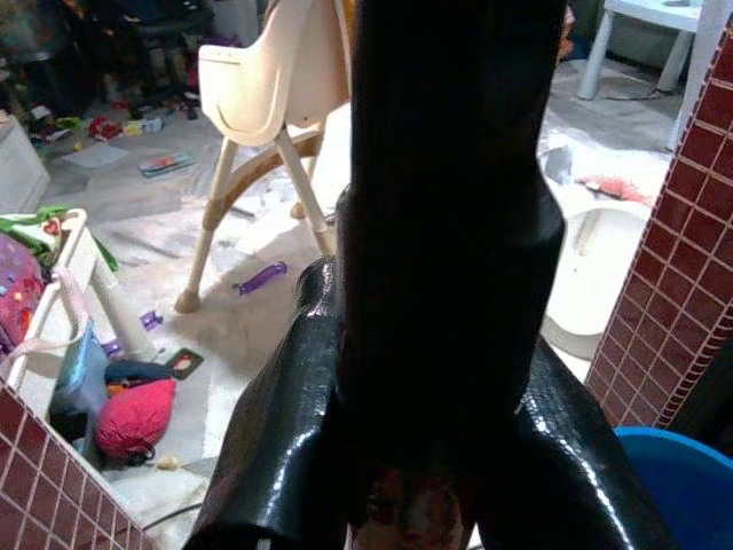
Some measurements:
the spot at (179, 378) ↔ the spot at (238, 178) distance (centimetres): 48
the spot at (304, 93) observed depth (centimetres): 81
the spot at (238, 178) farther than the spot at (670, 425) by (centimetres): 31
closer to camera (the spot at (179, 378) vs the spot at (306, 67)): spot at (306, 67)
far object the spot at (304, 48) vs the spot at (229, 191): spot at (229, 191)
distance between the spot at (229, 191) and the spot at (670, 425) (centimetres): 96
